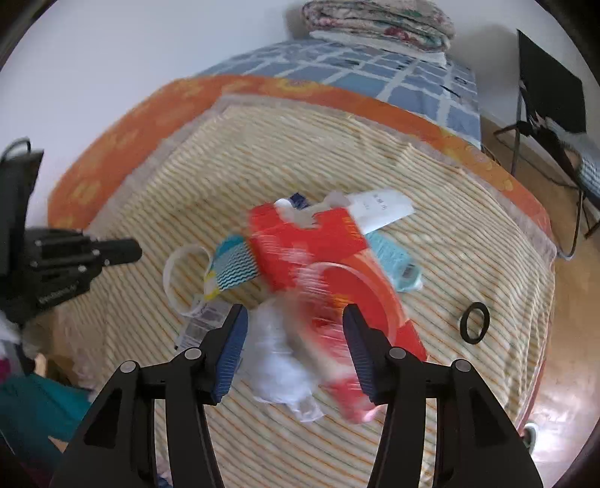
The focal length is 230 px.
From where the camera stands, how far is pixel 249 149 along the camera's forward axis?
27.5 centimetres

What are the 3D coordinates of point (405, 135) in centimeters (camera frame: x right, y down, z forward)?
(15.5, -16.0, 27.0)

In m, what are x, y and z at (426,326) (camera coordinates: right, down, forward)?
(0.112, 0.066, 0.166)

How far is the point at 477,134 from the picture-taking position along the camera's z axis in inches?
13.33

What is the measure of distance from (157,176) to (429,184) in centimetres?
35.9

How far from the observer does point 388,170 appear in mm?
245

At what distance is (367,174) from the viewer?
0.804ft

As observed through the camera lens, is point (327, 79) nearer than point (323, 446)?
No

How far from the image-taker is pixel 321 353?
112mm

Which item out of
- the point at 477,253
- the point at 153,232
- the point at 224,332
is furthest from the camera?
the point at 153,232

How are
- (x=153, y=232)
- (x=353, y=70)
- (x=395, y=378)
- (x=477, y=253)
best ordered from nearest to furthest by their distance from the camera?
(x=395, y=378) < (x=477, y=253) < (x=153, y=232) < (x=353, y=70)

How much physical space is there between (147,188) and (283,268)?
256mm

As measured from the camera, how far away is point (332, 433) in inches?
5.31

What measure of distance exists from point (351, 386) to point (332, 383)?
1.2 cm

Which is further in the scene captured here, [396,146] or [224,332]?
[396,146]

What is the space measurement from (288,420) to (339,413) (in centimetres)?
4.0

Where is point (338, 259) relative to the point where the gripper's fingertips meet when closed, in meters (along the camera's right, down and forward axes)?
(0.024, -0.030, 0.004)

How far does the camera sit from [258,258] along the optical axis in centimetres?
14.5

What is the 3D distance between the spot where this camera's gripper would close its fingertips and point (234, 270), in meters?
0.05

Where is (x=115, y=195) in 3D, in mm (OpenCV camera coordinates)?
(-293, -88, 284)

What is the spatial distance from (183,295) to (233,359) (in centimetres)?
13.6

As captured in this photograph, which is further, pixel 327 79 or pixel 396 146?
pixel 327 79

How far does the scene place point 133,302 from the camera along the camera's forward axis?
19.4 cm

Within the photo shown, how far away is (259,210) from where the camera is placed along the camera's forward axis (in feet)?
0.49

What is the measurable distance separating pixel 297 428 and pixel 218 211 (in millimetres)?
218

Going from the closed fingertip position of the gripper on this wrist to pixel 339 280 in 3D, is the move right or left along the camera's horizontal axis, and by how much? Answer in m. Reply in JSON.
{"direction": "right", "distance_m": 0.024}

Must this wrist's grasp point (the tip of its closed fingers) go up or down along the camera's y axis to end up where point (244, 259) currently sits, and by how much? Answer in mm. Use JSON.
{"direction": "up", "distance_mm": 30}
